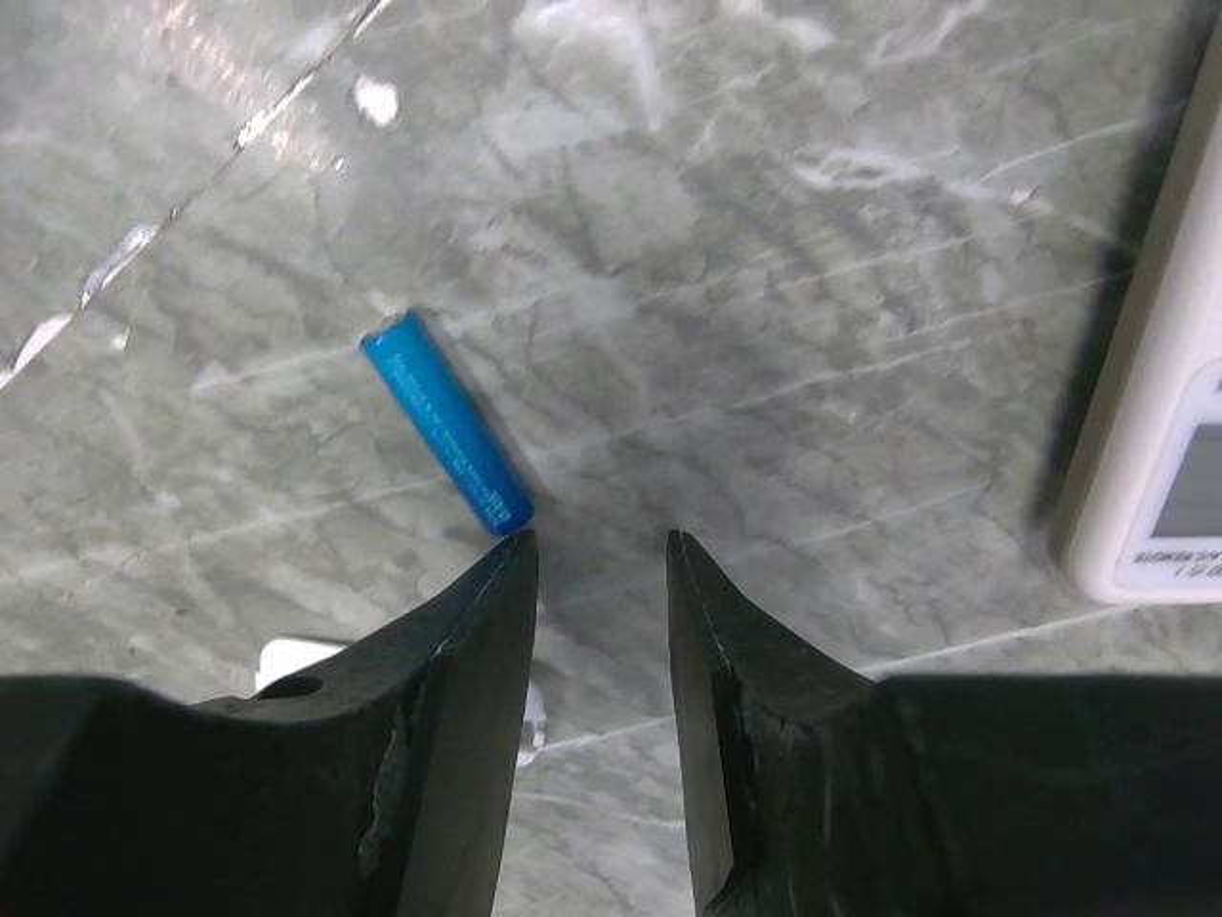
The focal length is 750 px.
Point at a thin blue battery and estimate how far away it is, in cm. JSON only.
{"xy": [401, 348], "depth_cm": 12.8}
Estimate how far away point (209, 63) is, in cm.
10.9
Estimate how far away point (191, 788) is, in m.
0.04
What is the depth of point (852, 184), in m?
0.12
